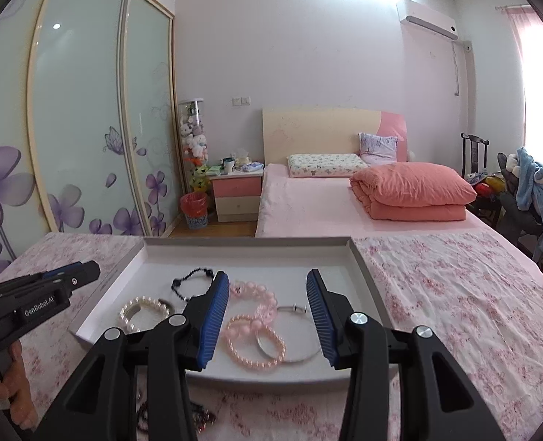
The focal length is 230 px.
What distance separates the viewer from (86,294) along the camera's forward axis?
0.789 feet

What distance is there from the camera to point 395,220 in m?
1.051

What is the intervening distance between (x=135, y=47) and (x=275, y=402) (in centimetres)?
203.1

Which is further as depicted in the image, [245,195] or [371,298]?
[245,195]

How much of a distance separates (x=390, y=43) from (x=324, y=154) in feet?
4.982

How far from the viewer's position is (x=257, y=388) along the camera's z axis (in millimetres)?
137

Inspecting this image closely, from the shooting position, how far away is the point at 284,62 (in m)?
1.767

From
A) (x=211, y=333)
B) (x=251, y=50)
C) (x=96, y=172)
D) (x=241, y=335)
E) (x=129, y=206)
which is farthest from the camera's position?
(x=251, y=50)

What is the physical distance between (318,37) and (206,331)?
2.435 m

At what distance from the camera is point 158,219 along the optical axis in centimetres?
173.6

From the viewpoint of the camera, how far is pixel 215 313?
0.286ft

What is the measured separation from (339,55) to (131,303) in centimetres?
240.5

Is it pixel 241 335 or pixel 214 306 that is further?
pixel 241 335

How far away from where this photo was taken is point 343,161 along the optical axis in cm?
178.9

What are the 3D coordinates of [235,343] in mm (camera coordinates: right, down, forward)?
(-35, 120, 196)

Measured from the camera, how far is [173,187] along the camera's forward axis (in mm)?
2032

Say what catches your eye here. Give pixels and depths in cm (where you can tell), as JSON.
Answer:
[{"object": "pink bead bracelet", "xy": [253, 293]}, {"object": "shallow white tray", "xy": [360, 263], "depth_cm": 26.2}, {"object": "dark beaded strand", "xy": [199, 417]}, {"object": "thin silver bangle", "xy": [298, 359]}, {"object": "white pearl bracelet", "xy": [134, 308]}, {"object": "smaller pink pearl bracelet", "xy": [255, 347]}]

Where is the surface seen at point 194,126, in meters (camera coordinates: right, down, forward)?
(-0.697, -0.856, 1.854)
